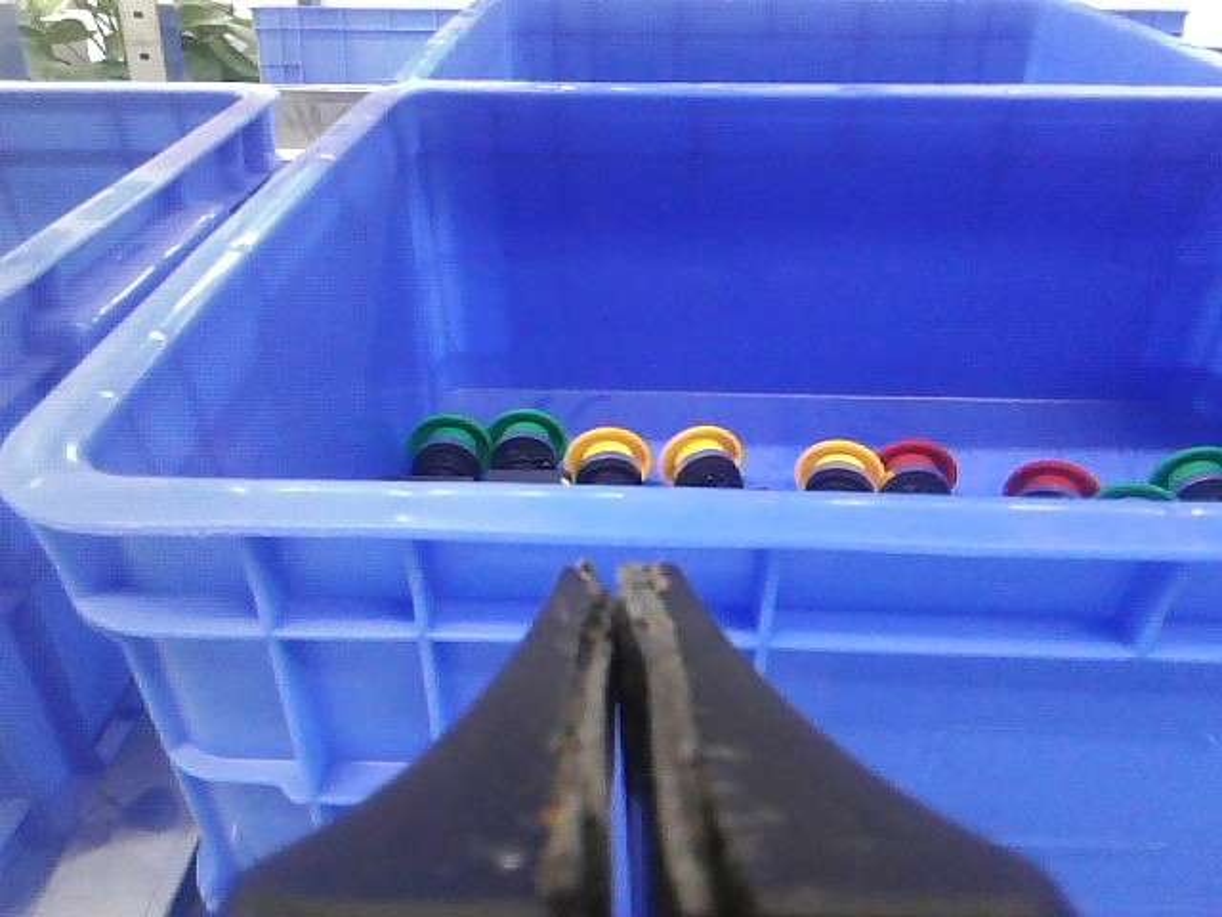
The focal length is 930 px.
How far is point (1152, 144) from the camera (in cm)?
43.2
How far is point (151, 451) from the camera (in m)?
0.213
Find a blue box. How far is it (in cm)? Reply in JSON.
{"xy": [308, 42], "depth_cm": 125.1}
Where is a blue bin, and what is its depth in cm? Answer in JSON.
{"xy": [990, 42], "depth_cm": 72.1}
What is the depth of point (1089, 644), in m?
0.183
